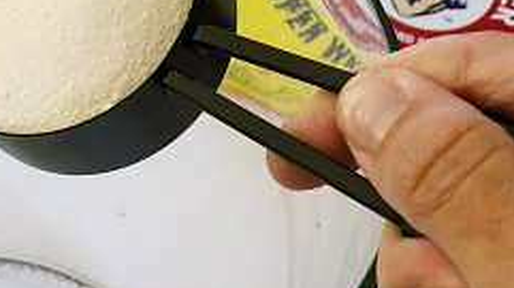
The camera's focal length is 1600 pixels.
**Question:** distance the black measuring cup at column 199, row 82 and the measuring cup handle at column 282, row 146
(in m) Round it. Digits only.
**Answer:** 0.04

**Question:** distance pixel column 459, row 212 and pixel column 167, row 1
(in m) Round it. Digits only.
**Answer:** 0.11

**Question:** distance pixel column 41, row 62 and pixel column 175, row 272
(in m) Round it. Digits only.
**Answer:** 0.15

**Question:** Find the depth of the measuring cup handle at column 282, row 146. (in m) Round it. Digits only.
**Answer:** 0.38

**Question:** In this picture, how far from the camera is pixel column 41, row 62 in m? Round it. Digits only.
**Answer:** 0.44

